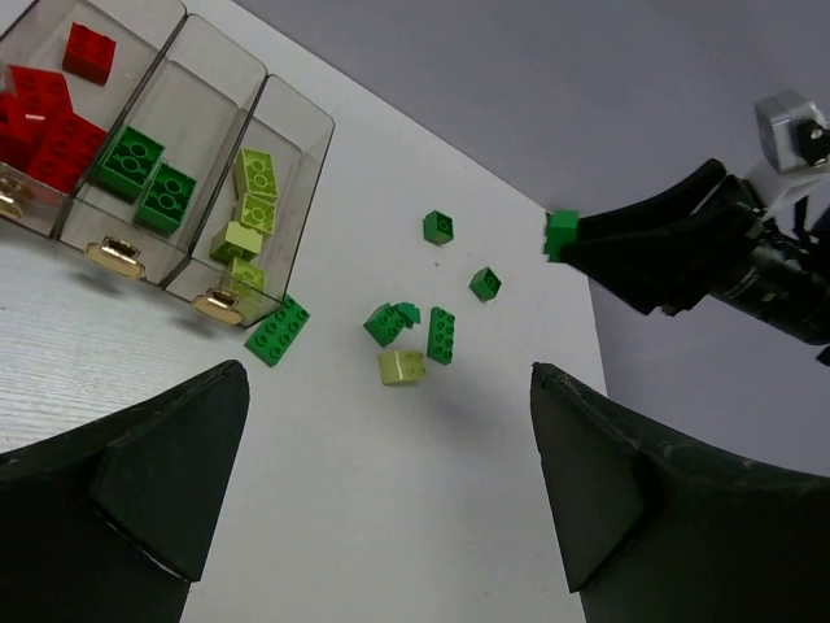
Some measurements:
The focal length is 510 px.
Q: By how much should the gripper move forward to bring its tips level with the green square brick seen at <235, 240>? Don't use digits.
A: Nine inches
Q: Which way should the end effector shift to line up with the green square brick seen at <235, 240>, left or right?
A: Left
